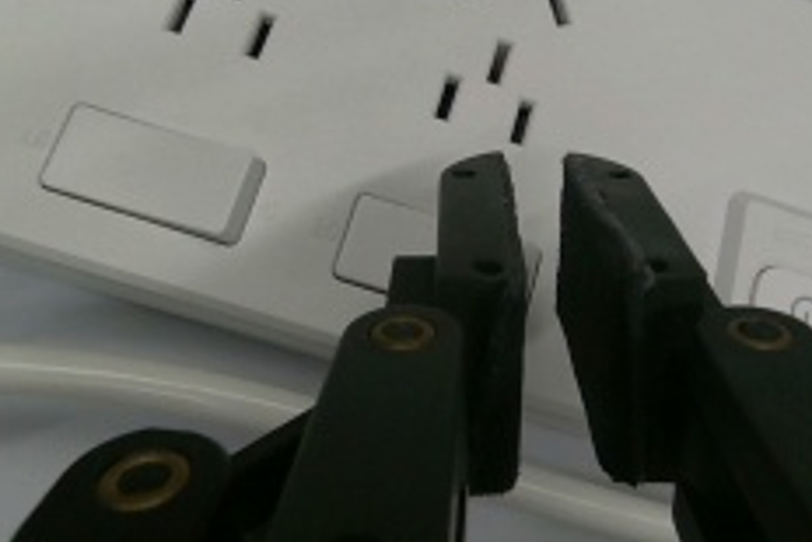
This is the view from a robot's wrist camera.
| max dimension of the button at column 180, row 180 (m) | 0.030 |
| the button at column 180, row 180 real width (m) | 0.014 |
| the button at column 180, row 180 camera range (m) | 0.111 |
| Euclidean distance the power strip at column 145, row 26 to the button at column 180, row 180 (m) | 0.027 |
